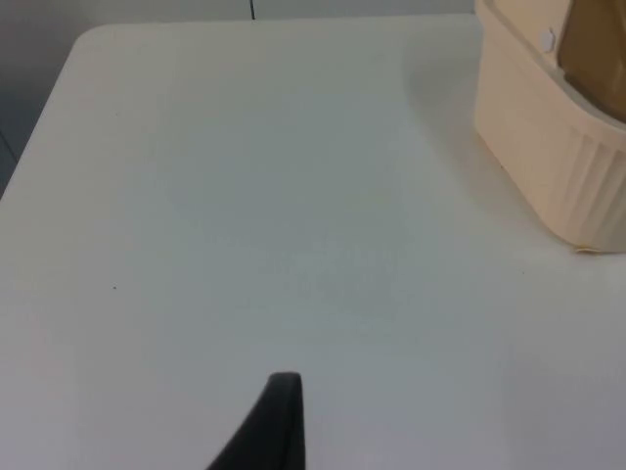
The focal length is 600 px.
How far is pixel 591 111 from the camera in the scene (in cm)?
40.5

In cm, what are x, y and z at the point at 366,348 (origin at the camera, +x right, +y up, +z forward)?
(3.5, -7.3, 42.9)

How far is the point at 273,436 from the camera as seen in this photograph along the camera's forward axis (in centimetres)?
9.2

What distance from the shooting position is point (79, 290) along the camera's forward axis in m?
0.470

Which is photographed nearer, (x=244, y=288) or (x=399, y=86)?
(x=244, y=288)

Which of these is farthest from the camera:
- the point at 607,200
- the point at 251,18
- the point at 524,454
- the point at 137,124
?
the point at 251,18

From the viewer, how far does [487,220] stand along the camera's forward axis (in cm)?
51.1

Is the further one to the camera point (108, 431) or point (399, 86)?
point (399, 86)

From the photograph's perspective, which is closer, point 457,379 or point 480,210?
point 457,379

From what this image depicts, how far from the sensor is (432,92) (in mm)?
633

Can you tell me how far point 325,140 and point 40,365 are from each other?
1.047 feet

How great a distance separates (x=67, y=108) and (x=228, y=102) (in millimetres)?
168

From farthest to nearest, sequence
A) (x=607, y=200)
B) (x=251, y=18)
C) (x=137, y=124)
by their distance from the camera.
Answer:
(x=251, y=18) > (x=137, y=124) > (x=607, y=200)

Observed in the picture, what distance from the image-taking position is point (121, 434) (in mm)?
390

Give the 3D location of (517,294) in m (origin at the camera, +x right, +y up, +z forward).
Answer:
(0.153, -0.037, 0.459)

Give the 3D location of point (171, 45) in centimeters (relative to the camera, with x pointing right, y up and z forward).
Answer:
(-17.0, 23.5, 70.8)

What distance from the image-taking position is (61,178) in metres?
0.559

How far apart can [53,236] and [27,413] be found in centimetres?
16.4

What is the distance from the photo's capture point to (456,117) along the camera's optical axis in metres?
0.603

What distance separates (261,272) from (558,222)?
0.243m

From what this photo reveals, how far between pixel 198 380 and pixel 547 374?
0.239 m

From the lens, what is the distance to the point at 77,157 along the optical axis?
0.579 metres

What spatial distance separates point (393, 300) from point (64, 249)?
0.898 ft
